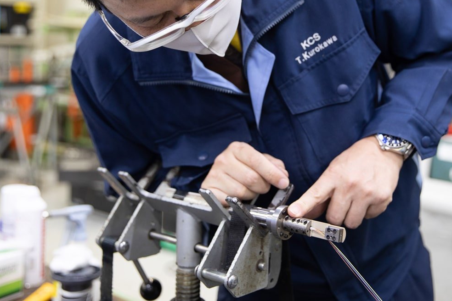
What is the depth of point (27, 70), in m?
5.043
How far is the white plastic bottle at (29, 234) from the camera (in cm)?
118.9
